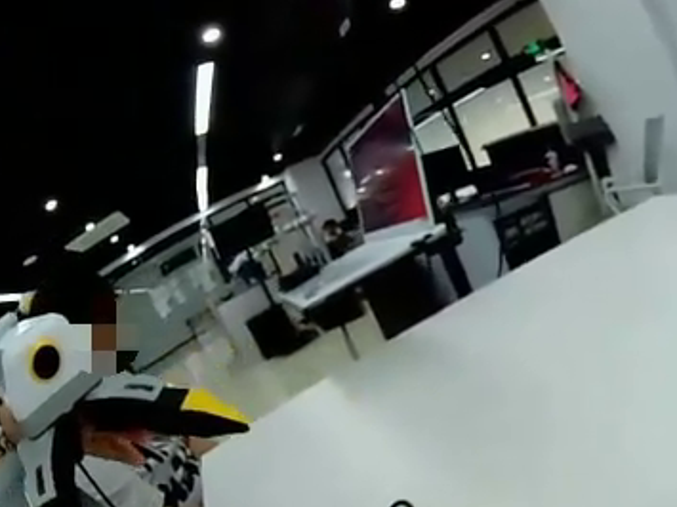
> If I'm looking through this camera, how far away is the surface at (201, 130) in meters? Roughly is fine.
3.5
> If I'm looking through this camera, how far away is the surface at (430, 344) in meters? Roughly is fine.
0.5
> If I'm looking through this camera, how far away is the surface at (208, 44) in meters? Roughly is fine.
2.5
> If I'm looking through this camera, how far away is the surface at (513, 124) in meters? Roughly is fine.
3.2
> If I'm looking through this camera, how far away is the surface at (599, 370) in meters? Roughly is fine.
0.3
> If I'm looking through this camera, how far away is the surface at (275, 378) in meters? Roughly is fine.
2.7
